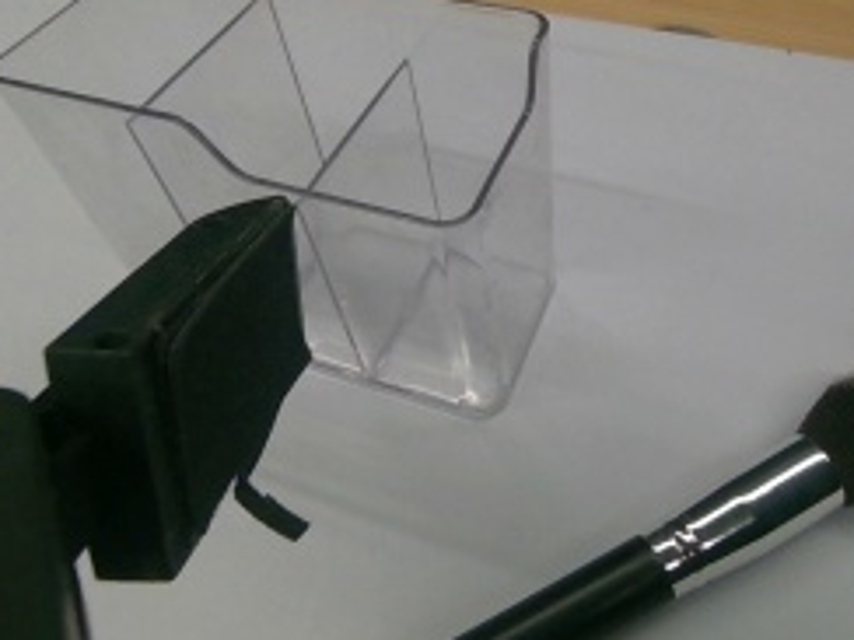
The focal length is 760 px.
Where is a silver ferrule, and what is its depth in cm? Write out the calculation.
Pixel: (768, 505)
Endpoints: (667, 570), (831, 463)
Span in the image = √((831 - 667)² + (570 - 463)²) = 196 px
True span ≈ 5.0 cm
Distance = focal length · true span / span in the image = 760 · 5.0 / 196 = 19.4 cm
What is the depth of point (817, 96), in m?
0.319
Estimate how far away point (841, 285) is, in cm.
25.3
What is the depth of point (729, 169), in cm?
29.3
